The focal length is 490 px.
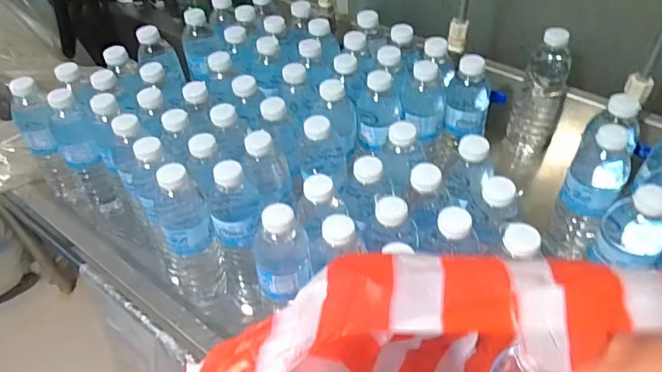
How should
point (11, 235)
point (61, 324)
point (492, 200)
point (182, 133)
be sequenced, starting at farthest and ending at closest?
point (61, 324)
point (11, 235)
point (182, 133)
point (492, 200)

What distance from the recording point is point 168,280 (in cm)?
66.9

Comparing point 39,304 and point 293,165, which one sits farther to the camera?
point 39,304

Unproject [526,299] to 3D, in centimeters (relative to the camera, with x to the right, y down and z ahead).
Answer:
(9.7, 5.6, 24.1)

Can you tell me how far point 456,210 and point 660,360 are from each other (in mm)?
244

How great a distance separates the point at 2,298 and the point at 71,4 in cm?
101.3

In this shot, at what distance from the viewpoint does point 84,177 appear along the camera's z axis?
27.94 inches

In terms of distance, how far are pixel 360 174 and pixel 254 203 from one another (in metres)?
0.14

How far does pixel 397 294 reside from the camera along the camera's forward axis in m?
0.24

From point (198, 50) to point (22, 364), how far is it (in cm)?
131.8

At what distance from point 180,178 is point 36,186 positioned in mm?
413

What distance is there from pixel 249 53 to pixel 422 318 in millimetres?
589

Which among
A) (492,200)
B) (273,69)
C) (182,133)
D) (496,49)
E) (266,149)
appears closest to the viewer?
(492,200)

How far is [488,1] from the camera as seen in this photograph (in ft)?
2.70

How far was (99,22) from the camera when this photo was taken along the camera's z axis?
1261 mm

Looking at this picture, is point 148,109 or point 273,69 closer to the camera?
point 148,109

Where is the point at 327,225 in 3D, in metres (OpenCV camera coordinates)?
(-0.003, 0.037, 0.466)

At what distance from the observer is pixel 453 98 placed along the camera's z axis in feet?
2.18

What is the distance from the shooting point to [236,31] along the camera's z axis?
2.410 feet

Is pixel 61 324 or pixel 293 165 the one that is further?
pixel 61 324

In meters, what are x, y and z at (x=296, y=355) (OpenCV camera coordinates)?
(-0.016, 0.077, 0.223)

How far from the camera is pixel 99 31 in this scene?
1.26 m

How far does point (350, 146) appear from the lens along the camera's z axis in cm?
65.5
